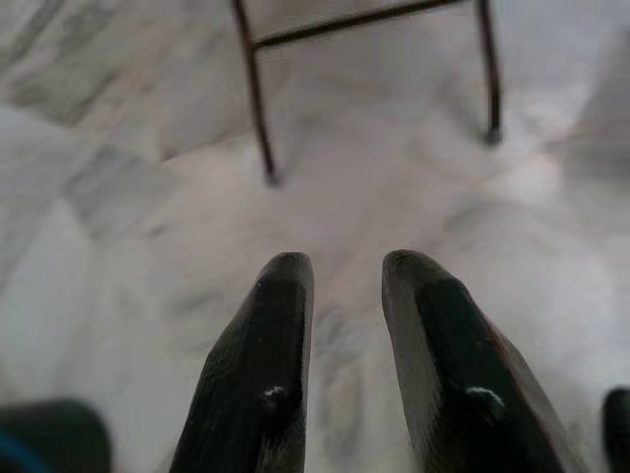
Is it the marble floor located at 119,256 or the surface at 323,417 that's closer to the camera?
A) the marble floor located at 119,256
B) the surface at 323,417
B
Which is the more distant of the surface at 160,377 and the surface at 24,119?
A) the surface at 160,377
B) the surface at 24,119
B
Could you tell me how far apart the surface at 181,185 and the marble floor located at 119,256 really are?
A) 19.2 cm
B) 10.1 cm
A
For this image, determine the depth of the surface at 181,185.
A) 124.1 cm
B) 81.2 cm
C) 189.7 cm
B
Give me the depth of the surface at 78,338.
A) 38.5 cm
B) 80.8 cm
B
